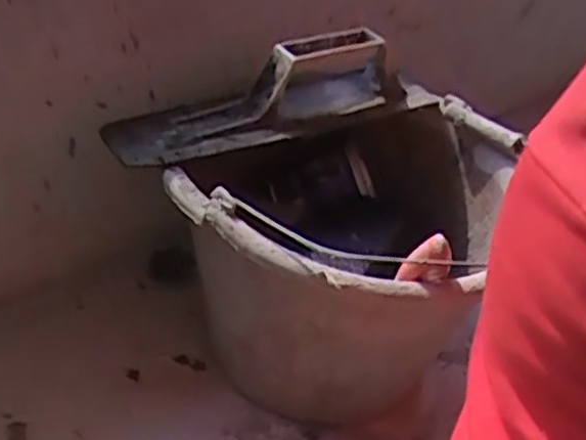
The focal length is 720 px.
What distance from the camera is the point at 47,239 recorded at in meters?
0.642

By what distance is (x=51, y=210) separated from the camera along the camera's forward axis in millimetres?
611

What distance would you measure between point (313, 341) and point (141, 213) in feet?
0.661

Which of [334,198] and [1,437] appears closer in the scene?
[1,437]

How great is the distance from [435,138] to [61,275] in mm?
367

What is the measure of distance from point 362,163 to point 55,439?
12.96 inches

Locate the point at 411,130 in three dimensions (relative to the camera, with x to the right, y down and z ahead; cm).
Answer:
(10.0, -7.6, 61.4)

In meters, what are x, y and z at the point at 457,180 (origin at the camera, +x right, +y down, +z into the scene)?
(0.143, -0.034, 0.634)

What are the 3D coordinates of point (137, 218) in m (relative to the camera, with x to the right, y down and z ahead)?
(-0.135, -0.001, 0.621)

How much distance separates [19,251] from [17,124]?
11.6 centimetres

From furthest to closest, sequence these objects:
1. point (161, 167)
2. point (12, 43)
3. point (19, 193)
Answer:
1. point (19, 193)
2. point (161, 167)
3. point (12, 43)

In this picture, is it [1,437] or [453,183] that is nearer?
[1,437]

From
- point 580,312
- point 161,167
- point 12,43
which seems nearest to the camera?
point 580,312

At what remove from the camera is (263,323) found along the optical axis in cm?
52.7

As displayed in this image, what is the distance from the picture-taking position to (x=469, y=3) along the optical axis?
0.876 metres

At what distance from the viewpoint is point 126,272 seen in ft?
2.309

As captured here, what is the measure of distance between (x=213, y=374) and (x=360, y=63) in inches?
11.42

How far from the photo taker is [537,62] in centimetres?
101.9

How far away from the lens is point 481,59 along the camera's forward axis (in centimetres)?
94.0

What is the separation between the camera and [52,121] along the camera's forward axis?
617 mm

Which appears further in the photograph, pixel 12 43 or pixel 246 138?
pixel 246 138

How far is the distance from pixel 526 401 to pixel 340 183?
1.259ft

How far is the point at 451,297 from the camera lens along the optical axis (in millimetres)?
447
